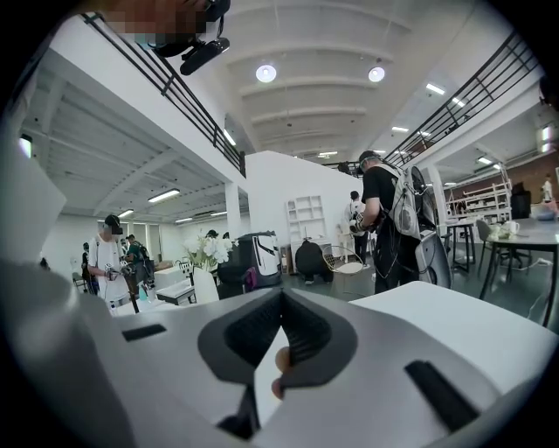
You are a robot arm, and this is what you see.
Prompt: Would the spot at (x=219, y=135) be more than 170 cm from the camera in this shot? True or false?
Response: True

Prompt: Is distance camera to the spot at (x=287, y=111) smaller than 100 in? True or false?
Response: False

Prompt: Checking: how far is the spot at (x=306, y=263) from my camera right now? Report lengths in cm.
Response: 232 cm, roughly.

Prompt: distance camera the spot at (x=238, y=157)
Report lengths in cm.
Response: It's roughly 420 cm from the lens.

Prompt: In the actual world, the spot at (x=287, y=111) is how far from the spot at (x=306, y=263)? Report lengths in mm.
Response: Estimated: 6825 mm.

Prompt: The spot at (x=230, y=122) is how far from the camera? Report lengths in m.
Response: It's roughly 4.38 m from the lens.

